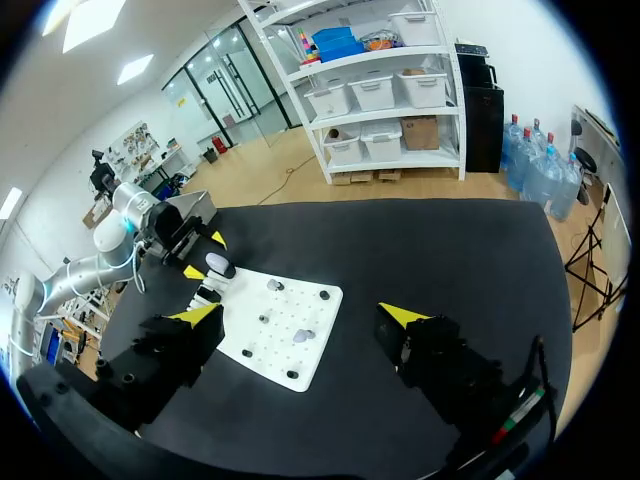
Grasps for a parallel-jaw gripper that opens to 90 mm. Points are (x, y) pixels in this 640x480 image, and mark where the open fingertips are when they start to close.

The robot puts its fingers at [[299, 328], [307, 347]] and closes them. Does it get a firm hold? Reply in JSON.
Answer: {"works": true}

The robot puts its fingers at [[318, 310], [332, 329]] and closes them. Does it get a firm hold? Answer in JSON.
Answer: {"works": false, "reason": "misses"}

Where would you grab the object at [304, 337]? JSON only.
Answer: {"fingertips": [[299, 326], [309, 347]]}

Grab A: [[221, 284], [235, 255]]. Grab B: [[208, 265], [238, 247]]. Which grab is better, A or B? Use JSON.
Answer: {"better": "A", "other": "slips"}

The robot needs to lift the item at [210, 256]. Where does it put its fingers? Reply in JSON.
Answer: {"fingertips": [[217, 279], [228, 258]]}

